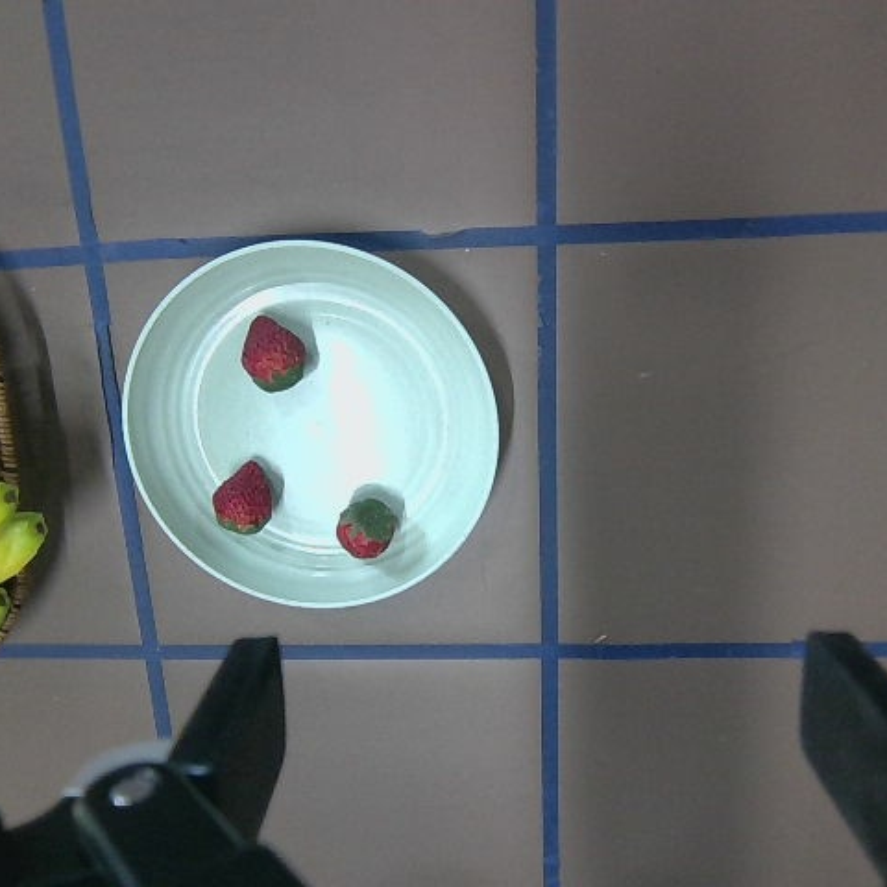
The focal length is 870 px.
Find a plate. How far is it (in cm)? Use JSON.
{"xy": [398, 398], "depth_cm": 46.0}
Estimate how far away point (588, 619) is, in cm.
49.5
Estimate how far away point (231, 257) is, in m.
0.42
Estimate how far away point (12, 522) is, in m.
0.43
